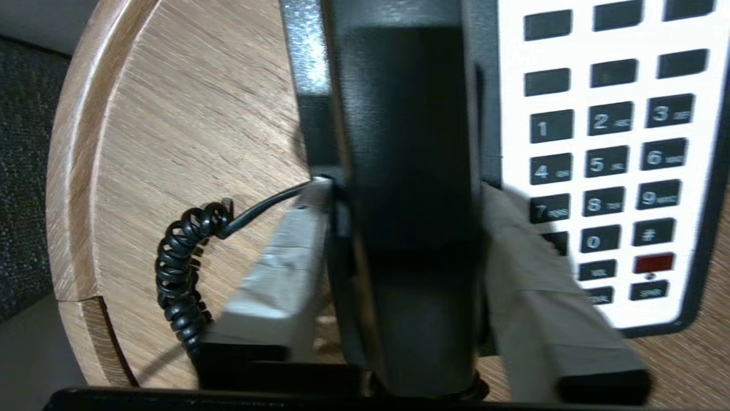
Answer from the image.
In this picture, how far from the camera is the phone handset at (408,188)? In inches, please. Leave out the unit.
4.4
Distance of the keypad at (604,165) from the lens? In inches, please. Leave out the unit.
5.2
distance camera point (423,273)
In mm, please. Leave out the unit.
119
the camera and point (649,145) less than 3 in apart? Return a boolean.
false
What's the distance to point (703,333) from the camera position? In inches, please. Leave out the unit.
8.1
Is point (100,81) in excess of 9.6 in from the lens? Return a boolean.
false
